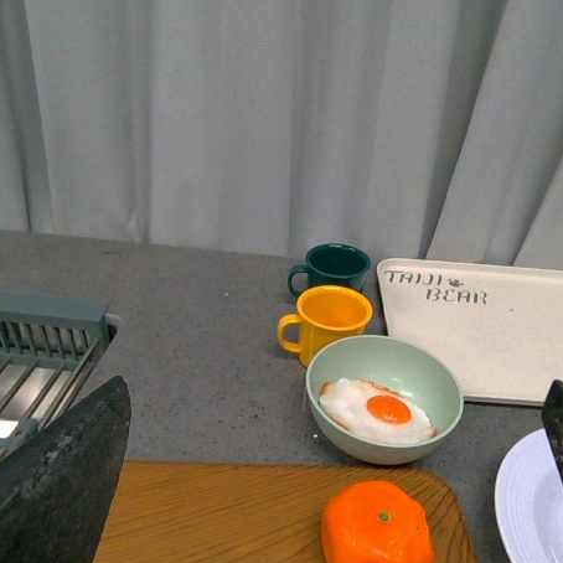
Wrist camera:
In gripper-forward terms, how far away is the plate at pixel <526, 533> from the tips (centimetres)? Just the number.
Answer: 14.3
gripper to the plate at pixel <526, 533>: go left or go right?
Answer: right
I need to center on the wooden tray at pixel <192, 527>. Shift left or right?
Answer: left
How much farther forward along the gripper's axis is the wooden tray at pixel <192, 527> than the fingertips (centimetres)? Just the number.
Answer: 14.8
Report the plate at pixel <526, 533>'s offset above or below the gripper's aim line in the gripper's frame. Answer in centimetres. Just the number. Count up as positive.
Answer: -25.0
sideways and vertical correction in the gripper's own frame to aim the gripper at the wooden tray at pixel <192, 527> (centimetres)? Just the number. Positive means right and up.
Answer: -7.8, -24.9
